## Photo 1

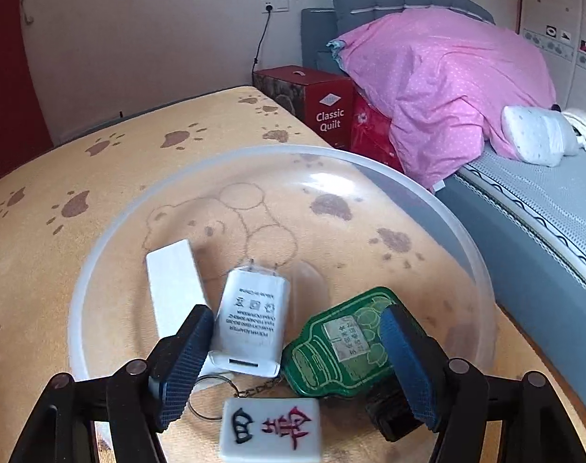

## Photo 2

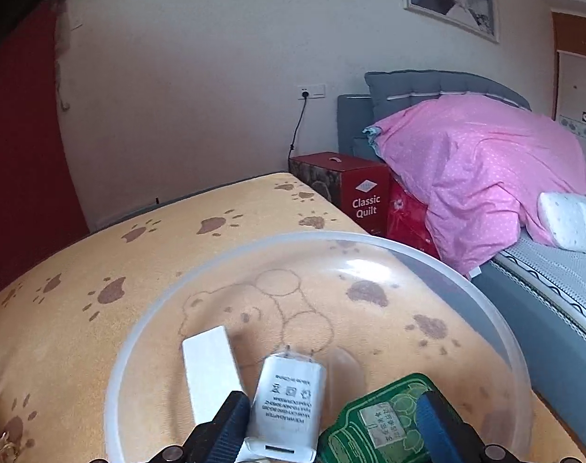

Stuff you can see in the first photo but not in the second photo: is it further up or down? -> down
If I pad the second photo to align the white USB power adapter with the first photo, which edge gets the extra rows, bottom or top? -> bottom
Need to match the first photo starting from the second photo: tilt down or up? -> down
